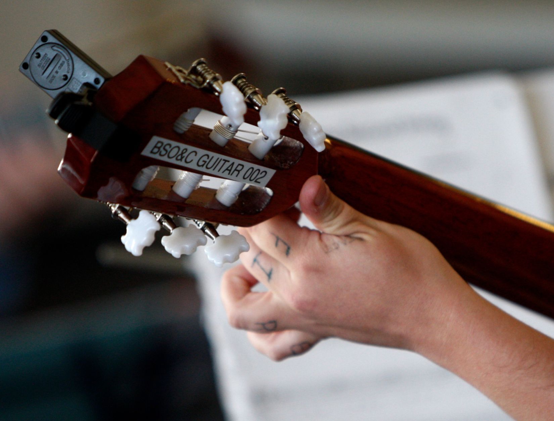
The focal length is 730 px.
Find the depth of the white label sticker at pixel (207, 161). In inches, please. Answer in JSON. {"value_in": 18.3}
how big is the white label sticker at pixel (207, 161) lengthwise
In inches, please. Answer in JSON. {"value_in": 3.2}
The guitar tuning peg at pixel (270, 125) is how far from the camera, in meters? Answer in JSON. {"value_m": 0.443}
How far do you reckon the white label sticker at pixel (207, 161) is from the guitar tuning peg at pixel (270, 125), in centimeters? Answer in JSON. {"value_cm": 5.0}
